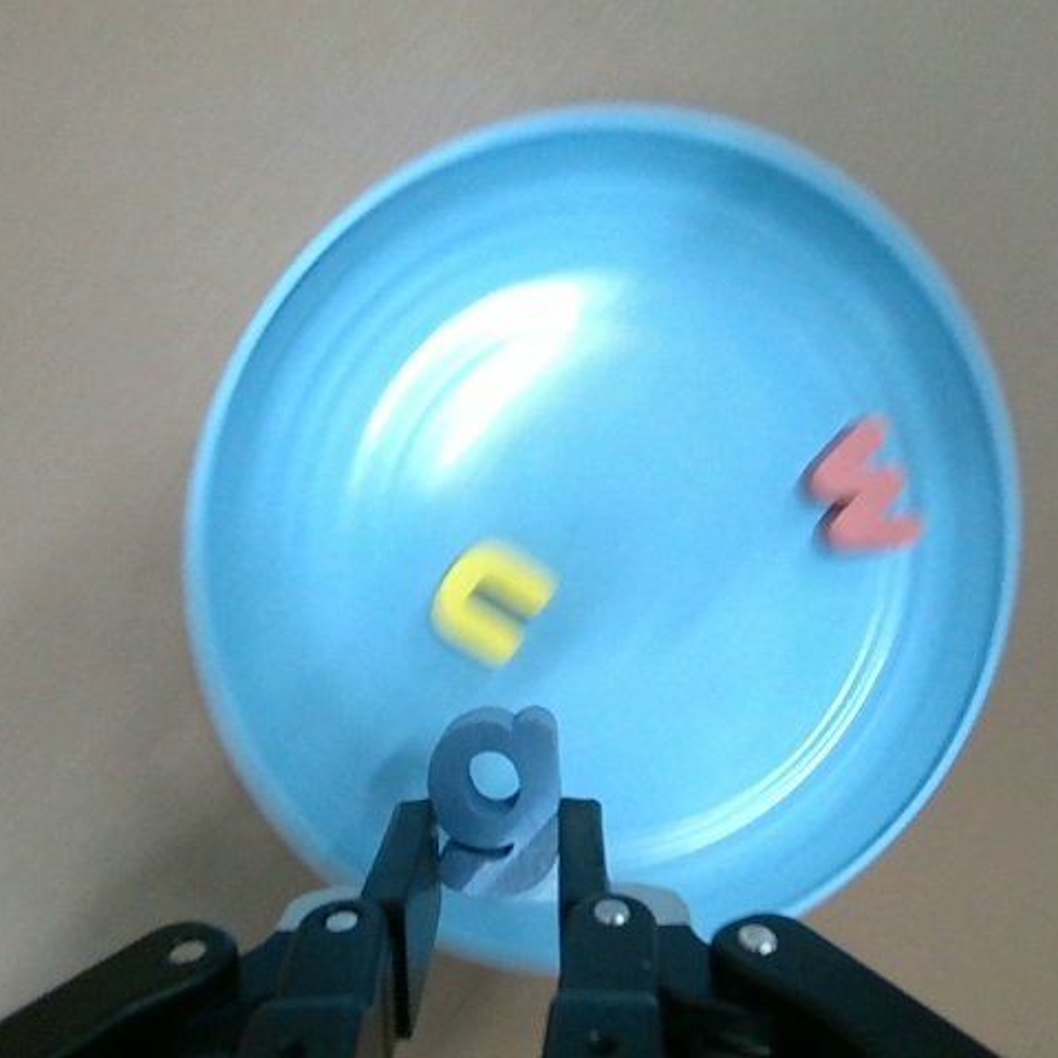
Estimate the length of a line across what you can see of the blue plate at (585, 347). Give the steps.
Actual size ≈ 19.5 cm
Edges: (200, 446), (1015, 571)
Size in pixels = √((1015 - 200)² + (571 - 446)²) = 825 px
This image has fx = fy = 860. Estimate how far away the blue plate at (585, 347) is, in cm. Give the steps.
Depth = focal length × actual size / size in pixels = 860 × 19.5 / 825 = 20.3 cm
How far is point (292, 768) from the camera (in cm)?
18.7
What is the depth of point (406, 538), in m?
0.20
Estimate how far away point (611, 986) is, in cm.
9.6
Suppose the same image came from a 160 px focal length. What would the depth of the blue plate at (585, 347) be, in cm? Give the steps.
Depth = focal length × actual size / size in pixels = 160 × 19.5 / 825 = 3.8 cm
